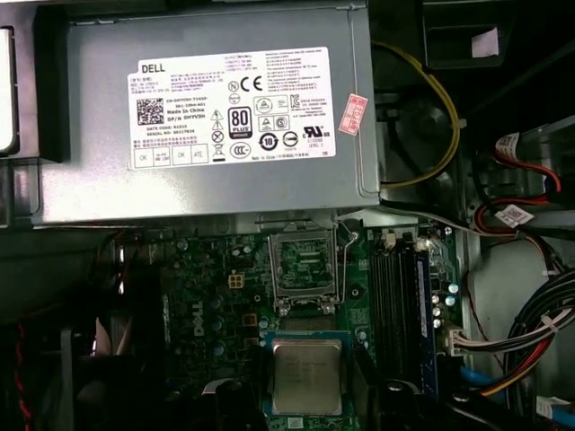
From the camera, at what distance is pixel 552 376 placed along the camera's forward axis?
0.286 m

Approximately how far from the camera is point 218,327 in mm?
268

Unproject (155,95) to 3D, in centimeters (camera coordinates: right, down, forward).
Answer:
(-5.0, -4.7, 13.5)

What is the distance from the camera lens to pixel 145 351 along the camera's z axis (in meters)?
0.215

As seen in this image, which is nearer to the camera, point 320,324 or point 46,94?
point 46,94

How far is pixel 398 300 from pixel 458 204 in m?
0.092

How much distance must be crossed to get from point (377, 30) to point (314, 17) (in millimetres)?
61

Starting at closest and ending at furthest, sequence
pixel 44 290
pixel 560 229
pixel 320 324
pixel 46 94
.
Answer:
pixel 46 94 → pixel 44 290 → pixel 560 229 → pixel 320 324

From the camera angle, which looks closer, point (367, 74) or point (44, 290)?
point (367, 74)

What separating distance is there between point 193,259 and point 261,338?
0.081 m

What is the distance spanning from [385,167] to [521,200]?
9.9 cm

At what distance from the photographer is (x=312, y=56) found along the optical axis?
0.442ft

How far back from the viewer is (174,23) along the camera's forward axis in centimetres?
13.5

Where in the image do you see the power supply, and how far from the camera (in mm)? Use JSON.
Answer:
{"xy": [206, 118], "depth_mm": 134}

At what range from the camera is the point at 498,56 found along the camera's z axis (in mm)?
137

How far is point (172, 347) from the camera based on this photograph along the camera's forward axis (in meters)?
0.273

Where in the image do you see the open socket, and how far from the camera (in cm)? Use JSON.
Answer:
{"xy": [304, 266], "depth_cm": 27.4}

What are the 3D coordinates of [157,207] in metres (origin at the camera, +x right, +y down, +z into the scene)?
(-0.049, -0.005, 0.134)

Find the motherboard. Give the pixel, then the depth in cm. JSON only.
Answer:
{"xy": [206, 296], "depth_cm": 27.4}

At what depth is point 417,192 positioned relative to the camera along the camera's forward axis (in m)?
0.285
